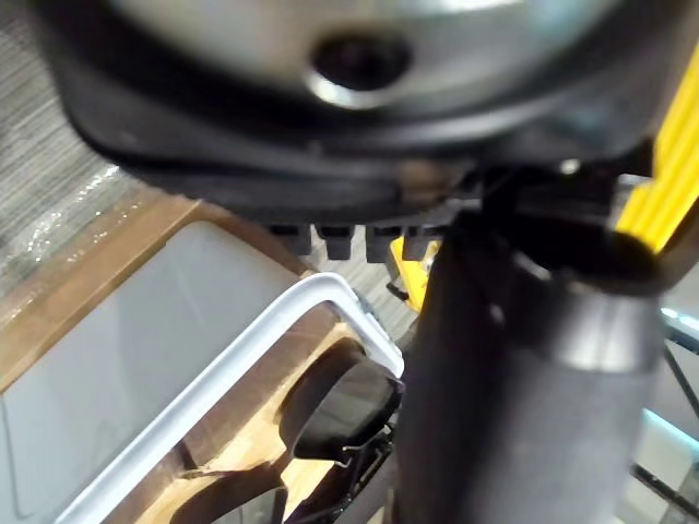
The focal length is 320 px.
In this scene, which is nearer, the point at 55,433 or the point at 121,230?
the point at 55,433

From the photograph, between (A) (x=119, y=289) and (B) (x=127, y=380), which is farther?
(A) (x=119, y=289)

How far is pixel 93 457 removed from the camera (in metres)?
0.348

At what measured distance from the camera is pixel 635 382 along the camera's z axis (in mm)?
43

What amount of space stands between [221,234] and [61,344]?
302 millimetres

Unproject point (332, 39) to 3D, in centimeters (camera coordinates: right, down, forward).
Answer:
(-0.4, -2.8, 3.8)

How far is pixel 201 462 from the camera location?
37.4 centimetres

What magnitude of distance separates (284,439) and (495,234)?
1.364 ft

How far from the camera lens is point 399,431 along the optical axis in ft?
0.236

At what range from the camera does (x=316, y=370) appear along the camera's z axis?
39.4 centimetres

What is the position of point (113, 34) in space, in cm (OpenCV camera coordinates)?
(-3.0, -2.9, 3.8)

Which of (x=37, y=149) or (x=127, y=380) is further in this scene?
(x=37, y=149)

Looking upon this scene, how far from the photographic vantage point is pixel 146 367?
39.1cm

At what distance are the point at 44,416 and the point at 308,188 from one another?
0.597 m

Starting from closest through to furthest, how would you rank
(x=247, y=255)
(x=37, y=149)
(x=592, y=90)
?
1. (x=592, y=90)
2. (x=247, y=255)
3. (x=37, y=149)

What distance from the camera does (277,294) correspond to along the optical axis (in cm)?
37.0

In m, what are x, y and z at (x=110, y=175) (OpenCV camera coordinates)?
(-0.484, -0.203, 0.623)

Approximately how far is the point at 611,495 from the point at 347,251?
0.094 m

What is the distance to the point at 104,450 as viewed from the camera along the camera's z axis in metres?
0.347

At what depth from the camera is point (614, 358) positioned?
0.042m

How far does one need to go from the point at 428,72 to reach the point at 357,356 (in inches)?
15.46

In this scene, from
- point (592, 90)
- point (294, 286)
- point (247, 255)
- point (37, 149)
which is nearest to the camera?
point (592, 90)

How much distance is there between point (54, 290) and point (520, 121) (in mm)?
774
